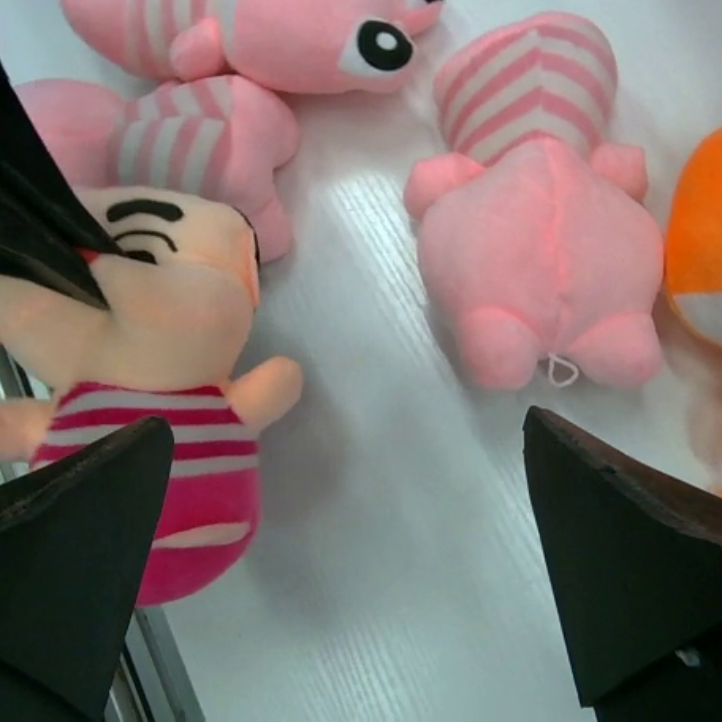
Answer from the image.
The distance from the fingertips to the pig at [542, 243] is 154 mm.
